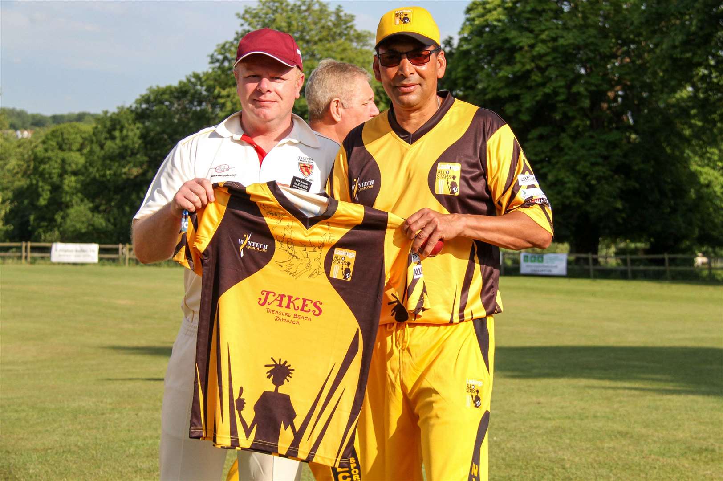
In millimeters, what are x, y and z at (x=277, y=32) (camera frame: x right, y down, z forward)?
(-439, -1088, 4234)

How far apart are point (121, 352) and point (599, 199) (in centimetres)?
3097

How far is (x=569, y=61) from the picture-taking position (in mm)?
44656

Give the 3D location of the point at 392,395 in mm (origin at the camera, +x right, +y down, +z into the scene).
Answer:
(146, 719, 3766)

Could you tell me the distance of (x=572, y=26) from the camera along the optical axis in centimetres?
4472

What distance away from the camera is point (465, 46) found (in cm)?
4691

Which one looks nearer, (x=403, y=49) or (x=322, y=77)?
(x=403, y=49)

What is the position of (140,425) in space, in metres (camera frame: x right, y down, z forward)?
(-2.51, 2.11, 9.21)

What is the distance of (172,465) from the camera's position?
13.4 ft

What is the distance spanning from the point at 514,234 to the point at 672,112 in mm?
42827

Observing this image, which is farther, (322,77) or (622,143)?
(622,143)

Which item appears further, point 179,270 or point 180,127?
point 180,127

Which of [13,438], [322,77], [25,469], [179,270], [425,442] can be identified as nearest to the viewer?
[425,442]

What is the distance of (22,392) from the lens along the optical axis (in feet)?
41.0

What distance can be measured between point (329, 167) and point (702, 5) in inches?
1294

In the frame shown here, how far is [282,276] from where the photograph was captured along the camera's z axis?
3.92 m

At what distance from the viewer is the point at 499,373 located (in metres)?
14.7

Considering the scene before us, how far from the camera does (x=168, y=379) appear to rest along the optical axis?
13.6 ft

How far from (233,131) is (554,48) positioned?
140ft

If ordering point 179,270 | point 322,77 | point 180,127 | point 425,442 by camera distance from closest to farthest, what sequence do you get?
point 425,442, point 322,77, point 179,270, point 180,127

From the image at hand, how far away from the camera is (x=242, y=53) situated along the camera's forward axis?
13.6 feet

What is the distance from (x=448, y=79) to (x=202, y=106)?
30818mm

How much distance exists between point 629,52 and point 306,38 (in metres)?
21.3
